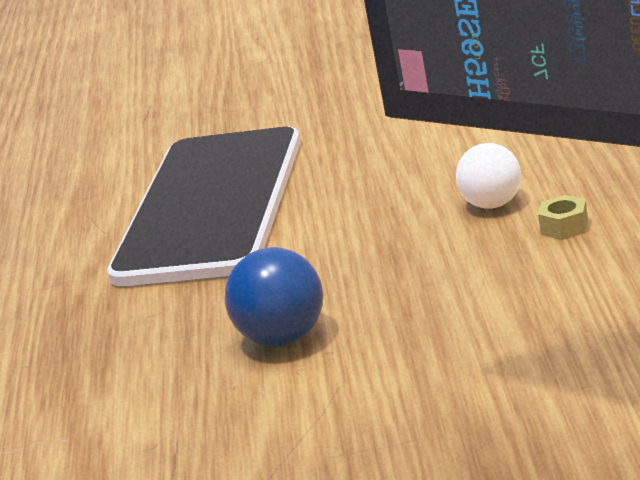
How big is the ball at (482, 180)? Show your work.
Real size ≈ 2.8 cm
Edges: (465, 198), (511, 153)
Apparent size = √((511 − 465)² + (198 − 153)²) = 64 px
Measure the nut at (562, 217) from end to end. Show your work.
Real size ≈ 2.0 cm
Edges: (539, 220), (587, 214)
Apparent size = √((587 − 539)² + (220 − 214)²) = 48 px
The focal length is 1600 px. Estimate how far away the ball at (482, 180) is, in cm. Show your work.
Depth = focal length × real size / apparent size = 1600 × 2.8 / 64 = 70.0 cm
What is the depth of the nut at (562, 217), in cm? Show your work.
Depth = focal length × real size / apparent size = 1600 × 2.0 / 48 = 66.7 cm
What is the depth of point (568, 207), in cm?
69.3
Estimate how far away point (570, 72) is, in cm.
49.7
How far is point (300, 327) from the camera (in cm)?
63.2
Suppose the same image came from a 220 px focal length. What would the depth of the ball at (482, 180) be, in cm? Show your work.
Depth = focal length × real size / apparent size = 220 × 2.8 / 64 = 9.6 cm
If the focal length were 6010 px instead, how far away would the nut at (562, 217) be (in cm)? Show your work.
Depth = focal length × real size / apparent size = 6010 × 2.0 / 48 = 250.4 cm
